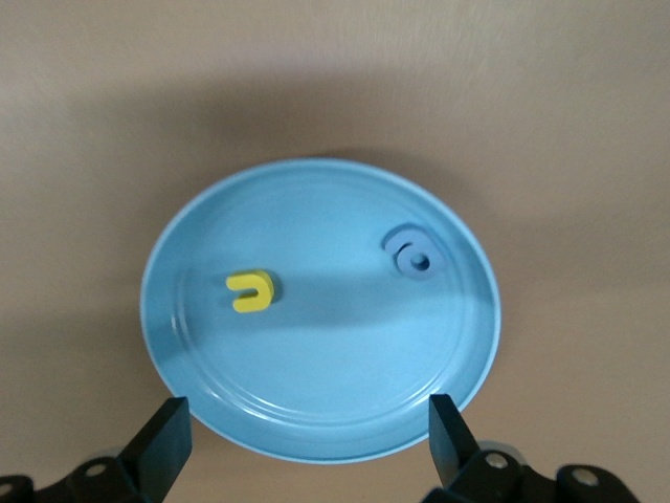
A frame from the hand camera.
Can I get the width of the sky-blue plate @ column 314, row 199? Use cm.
19.4 cm
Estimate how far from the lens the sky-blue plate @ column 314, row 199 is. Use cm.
21.4 cm
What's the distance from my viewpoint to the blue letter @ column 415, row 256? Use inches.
8.8 in
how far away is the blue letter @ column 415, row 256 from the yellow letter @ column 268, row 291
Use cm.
8.5 cm
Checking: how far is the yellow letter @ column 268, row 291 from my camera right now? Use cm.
23.2 cm
